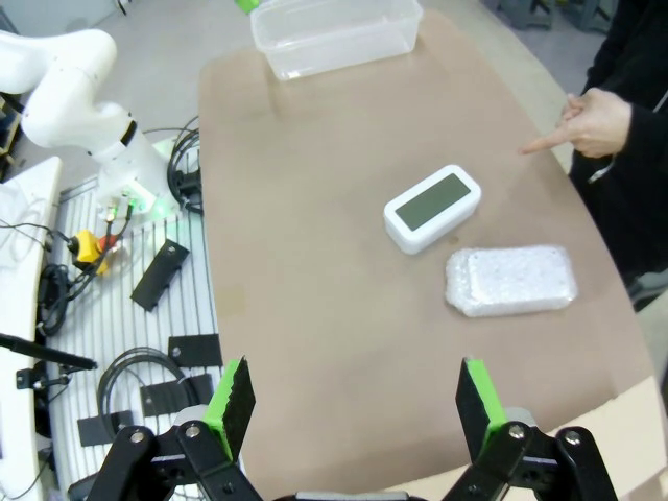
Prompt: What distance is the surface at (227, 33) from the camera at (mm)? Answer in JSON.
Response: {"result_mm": 2315}

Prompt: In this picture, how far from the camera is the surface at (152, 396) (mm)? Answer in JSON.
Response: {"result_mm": 618}

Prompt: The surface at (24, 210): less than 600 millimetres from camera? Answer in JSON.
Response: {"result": false}

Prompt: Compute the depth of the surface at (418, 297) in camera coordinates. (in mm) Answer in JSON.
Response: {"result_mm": 497}

